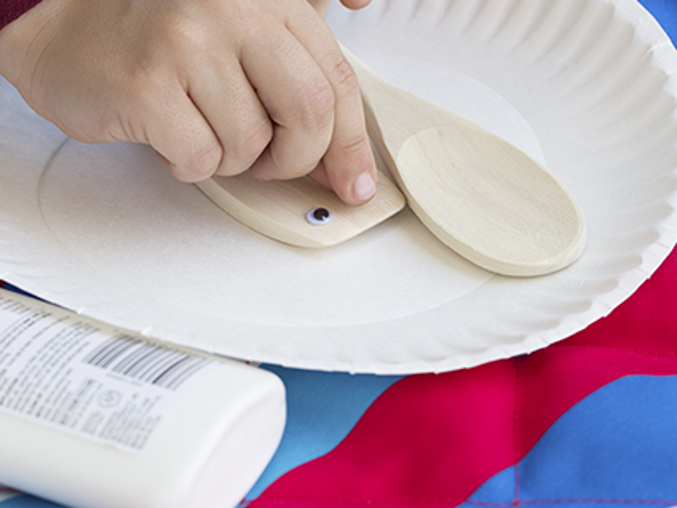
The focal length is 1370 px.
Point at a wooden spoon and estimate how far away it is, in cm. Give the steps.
Location: (473, 182)
Endpoints: (342, 48), (569, 262)
Size in pixels = sqrt((569 - 342)^2 + (262 - 48)^2) = 312 px
Actual size ≈ 9.3 cm
Distance from the camera = focal length * actual size / size in pixels = 1370 * 9.3 / 312 = 40.8 cm
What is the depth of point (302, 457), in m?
0.367
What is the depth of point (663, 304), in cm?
38.7
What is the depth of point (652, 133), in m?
0.417
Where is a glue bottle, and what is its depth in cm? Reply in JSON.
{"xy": [45, 401], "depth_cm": 33.1}
